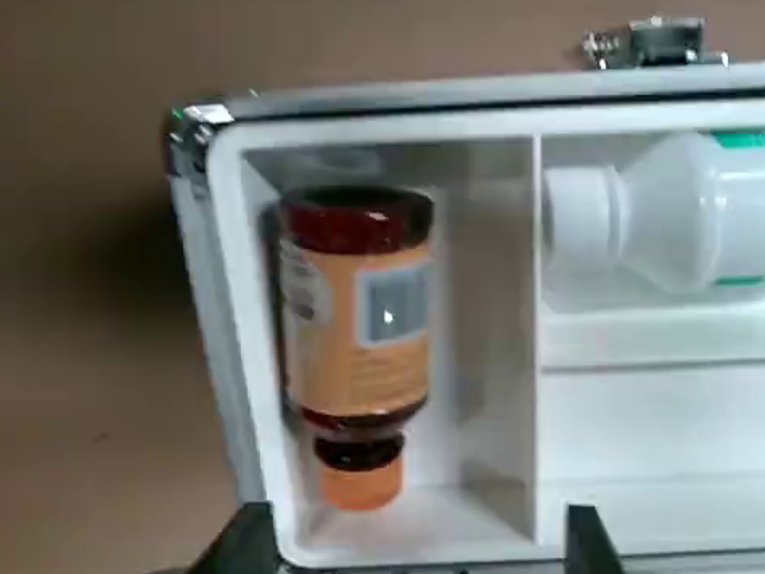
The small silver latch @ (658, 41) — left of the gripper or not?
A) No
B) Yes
A
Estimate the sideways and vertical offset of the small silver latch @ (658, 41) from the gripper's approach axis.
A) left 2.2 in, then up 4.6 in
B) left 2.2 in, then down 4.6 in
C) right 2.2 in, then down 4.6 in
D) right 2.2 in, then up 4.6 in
D
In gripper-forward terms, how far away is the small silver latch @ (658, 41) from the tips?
0.3 in.
